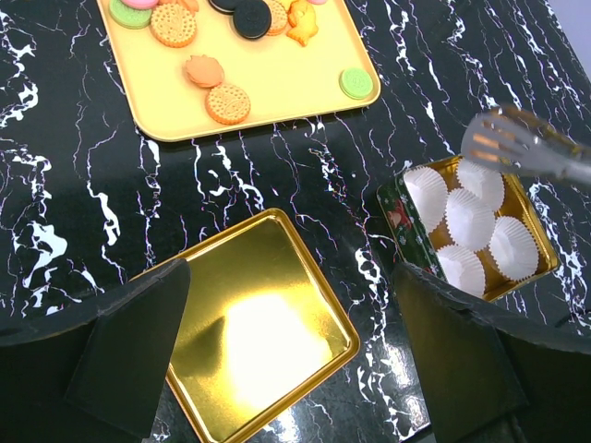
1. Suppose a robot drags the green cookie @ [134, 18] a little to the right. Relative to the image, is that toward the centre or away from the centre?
Toward the centre.
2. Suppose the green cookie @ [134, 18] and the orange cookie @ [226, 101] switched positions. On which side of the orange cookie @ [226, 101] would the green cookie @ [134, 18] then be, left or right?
Right.
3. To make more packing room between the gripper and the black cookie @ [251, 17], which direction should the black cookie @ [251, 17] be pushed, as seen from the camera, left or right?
Left.
